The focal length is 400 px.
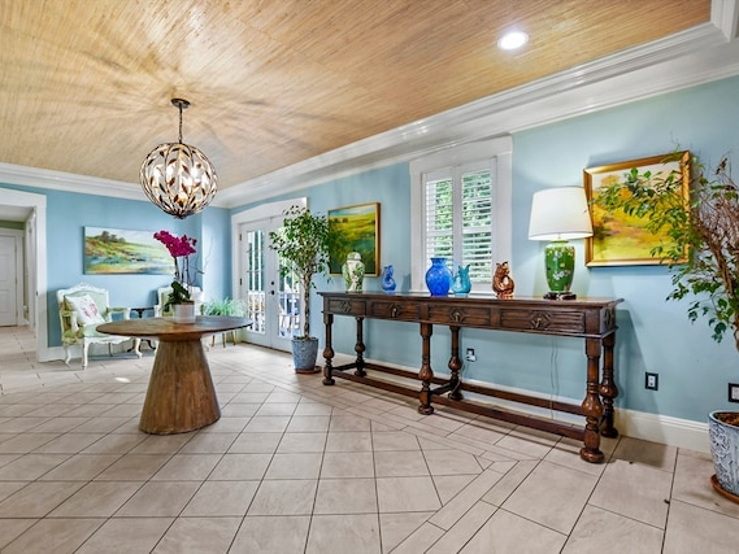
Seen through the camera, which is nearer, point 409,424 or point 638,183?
point 638,183

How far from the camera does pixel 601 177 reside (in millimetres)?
2724

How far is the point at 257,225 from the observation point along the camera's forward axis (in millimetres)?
6142

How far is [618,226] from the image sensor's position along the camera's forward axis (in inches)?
105

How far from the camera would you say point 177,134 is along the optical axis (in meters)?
3.91

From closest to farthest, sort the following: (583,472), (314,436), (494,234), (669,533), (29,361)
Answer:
(669,533)
(583,472)
(314,436)
(494,234)
(29,361)

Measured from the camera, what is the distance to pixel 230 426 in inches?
117

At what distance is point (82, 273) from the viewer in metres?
5.59

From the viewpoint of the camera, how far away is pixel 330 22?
6.94 feet

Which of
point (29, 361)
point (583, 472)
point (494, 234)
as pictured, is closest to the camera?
point (583, 472)

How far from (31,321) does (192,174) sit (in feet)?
25.2

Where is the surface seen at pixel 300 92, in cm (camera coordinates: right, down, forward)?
(-51, -137, 296)

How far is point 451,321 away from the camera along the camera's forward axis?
9.77 ft

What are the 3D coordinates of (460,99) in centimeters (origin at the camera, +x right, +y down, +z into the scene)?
(70, -137, 306)

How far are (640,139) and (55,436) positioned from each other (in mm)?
4487

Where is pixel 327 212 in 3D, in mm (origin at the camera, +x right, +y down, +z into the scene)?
(-504, -795, 4866)

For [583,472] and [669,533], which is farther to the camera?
[583,472]

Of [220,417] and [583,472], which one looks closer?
[583,472]

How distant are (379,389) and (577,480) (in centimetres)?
201

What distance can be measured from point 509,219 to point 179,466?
9.41 feet

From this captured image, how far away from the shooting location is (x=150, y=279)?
6173 mm

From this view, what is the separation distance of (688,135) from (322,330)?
390 cm

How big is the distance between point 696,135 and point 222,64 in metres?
3.00
